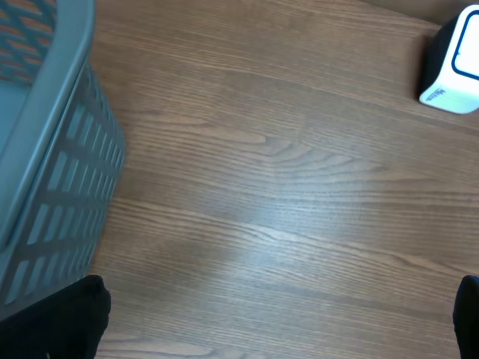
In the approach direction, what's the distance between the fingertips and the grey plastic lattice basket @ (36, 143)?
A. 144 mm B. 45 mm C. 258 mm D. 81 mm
D.
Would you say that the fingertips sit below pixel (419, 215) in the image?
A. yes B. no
A.
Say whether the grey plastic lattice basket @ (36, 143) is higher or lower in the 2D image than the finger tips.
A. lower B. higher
B.
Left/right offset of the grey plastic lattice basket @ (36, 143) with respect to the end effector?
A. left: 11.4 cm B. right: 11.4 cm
A.
